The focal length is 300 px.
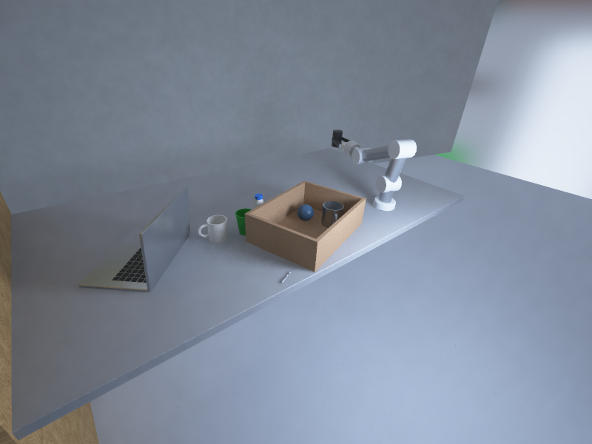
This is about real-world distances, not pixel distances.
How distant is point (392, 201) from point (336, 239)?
0.484 m

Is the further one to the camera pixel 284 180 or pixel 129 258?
pixel 284 180

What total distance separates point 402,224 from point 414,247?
1.528 metres

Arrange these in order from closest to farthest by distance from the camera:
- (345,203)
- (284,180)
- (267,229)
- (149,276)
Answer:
(149,276) < (267,229) < (345,203) < (284,180)

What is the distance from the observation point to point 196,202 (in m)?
1.384

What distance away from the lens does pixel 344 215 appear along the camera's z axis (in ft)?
3.547

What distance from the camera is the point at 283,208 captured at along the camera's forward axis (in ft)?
4.097

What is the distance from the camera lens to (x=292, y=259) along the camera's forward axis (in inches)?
40.09

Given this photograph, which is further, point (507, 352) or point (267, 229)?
point (507, 352)

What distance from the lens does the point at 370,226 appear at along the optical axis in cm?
126.3

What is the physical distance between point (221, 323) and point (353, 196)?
72.6 cm

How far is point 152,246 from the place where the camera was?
0.835 meters

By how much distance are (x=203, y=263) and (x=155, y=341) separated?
314 millimetres

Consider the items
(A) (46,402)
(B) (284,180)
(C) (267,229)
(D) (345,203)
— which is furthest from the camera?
(B) (284,180)

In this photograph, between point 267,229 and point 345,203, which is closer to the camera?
point 267,229

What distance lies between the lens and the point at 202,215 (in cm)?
127.9

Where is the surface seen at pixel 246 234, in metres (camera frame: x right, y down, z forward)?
(-0.182, 0.045, 1.101)

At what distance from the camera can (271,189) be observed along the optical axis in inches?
60.77

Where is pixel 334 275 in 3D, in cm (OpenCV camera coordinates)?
(29.4, 41.3, 229.3)

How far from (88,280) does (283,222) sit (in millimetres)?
697

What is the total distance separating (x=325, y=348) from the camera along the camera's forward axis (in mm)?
1726

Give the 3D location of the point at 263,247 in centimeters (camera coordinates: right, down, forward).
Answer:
(-12.0, 9.3, 108.0)

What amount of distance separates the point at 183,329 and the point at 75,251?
0.566 meters
